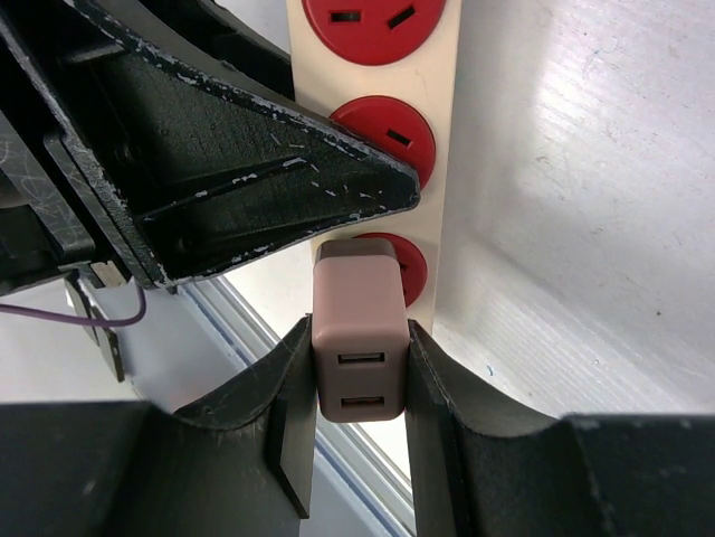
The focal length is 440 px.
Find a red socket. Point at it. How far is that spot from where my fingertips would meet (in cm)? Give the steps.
Where the fingertips would meet: at (362, 328), depth ~ 14.9 cm
Red socket: at (369, 33), depth ~ 11.4 cm
Forward = object depth - fingertip depth = 11.4 - 14.9 = -3.5 cm
Right of the fingertips ~ 0.2 cm
Down from the fingertips ~ -8.1 cm
Straight-line distance = sqrt(forward**2 + right**2 + down**2) = sqrt((-3.5)**2 + 0.2**2 + (-8.1)**2) = 8.8 cm
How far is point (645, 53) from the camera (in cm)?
11.9
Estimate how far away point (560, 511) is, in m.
0.03
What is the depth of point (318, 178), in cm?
12.5
